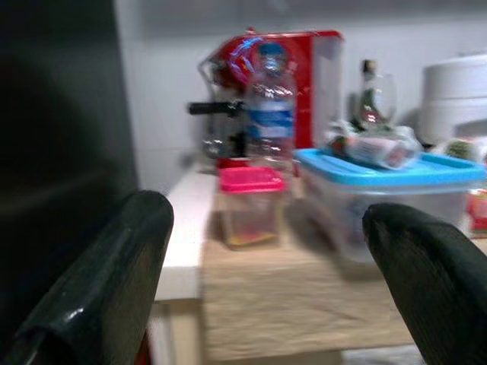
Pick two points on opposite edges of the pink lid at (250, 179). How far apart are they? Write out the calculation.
Physical size ≈ 5.7 cm
Endpoints: (220, 181), (282, 178)
Size in pixels = √((282 − 220)² + (181 − 178)²) = 62 px
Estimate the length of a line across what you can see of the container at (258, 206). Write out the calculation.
Physical size ≈ 5.2 cm
Endpoints: (223, 208), (282, 205)
Size in pixels = √((282 − 223)² + (208 − 205)²) = 59 px
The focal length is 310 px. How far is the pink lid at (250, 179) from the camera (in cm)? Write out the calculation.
Distance from the camera = focal length × physical size / size in pixels = 310 × 5.7 / 62 = 28.5 cm
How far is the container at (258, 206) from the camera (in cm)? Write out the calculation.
Distance from the camera = focal length × physical size / size in pixels = 310 × 5.2 / 59 = 27.3 cm
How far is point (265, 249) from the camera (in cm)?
27.8
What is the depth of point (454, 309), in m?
0.061
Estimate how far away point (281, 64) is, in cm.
37.9
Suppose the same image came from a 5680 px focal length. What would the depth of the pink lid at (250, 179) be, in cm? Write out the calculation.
Distance from the camera = focal length × physical size / size in pixels = 5680 × 5.7 / 62 = 522.2 cm
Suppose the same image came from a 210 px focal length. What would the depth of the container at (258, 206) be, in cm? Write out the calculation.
Distance from the camera = focal length × physical size / size in pixels = 210 × 5.2 / 59 = 18.5 cm
